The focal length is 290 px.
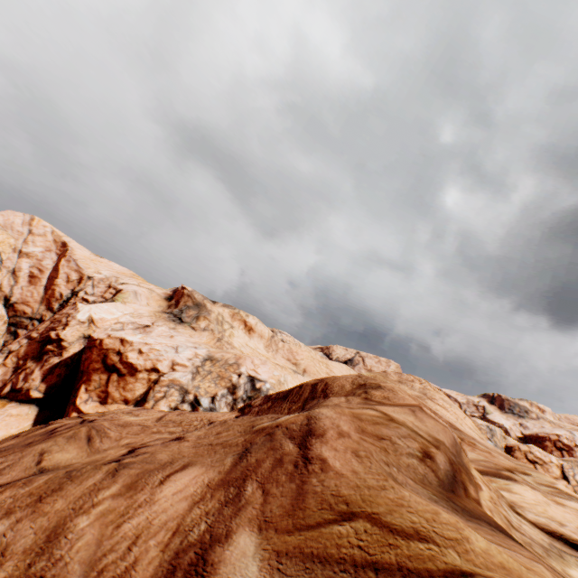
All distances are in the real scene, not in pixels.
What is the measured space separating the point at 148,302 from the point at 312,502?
123 ft

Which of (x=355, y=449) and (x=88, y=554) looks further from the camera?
(x=355, y=449)

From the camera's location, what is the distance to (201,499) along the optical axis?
16.0 feet

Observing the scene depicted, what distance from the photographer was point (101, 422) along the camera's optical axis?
28.2 ft

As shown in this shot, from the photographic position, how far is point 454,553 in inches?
138

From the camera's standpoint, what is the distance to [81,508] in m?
4.40

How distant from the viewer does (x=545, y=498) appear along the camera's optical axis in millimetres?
7105

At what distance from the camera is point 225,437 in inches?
287

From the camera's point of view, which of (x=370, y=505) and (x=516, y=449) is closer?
(x=370, y=505)

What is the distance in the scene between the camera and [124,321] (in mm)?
30891

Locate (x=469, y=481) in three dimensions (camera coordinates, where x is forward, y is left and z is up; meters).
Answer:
(6.35, -3.96, -4.24)

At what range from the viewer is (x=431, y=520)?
3889mm

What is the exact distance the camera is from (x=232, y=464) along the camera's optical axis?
586 cm

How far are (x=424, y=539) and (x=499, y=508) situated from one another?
3.95 metres

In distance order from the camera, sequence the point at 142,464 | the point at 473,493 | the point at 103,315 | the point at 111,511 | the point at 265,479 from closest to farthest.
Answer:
the point at 111,511
the point at 265,479
the point at 142,464
the point at 473,493
the point at 103,315

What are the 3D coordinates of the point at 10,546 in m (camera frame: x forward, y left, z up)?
(3.92, 3.78, -3.50)

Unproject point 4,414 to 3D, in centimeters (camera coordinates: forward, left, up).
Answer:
(2200, 2169, -959)

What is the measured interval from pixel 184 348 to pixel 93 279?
717 inches

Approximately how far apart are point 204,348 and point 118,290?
14120 mm

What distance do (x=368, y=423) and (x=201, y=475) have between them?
13.2 feet

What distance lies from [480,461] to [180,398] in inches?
806

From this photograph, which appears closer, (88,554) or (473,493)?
(88,554)

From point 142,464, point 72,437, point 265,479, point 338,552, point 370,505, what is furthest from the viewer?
point 72,437
